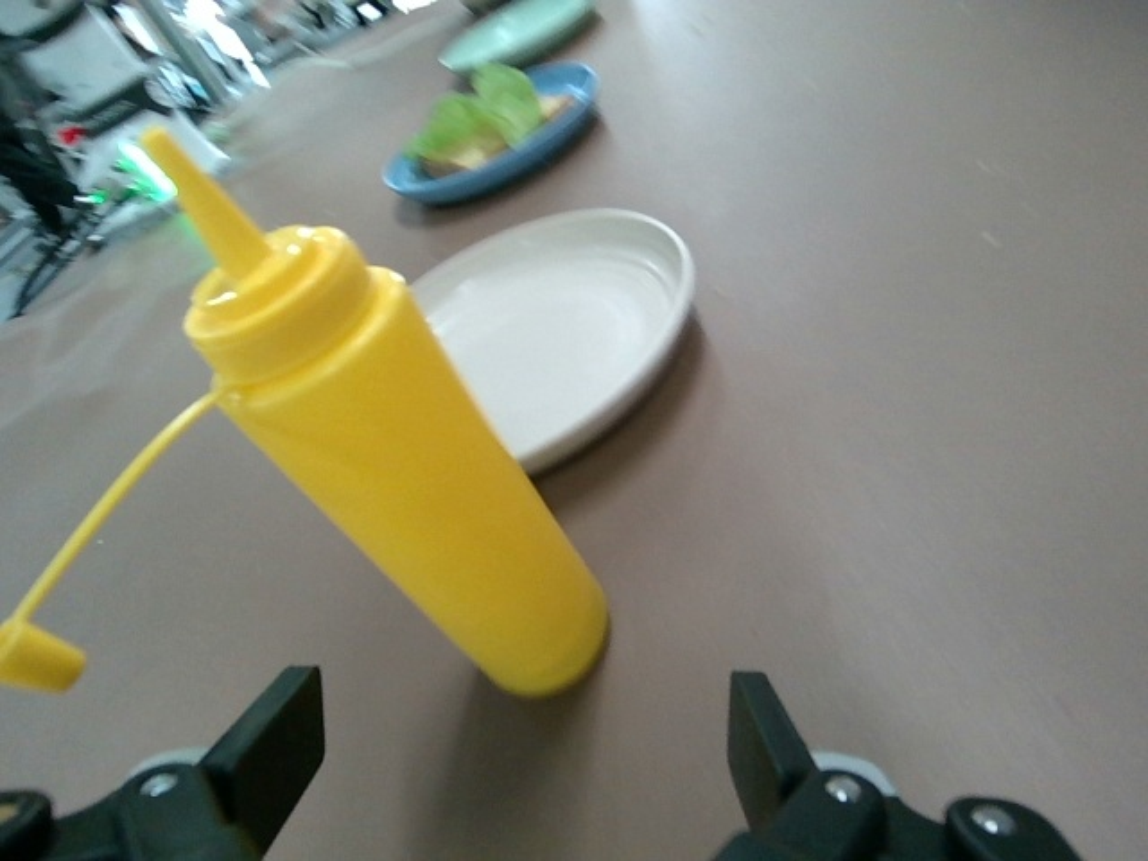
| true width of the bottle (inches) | 1.8 |
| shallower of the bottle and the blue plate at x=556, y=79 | bottle |
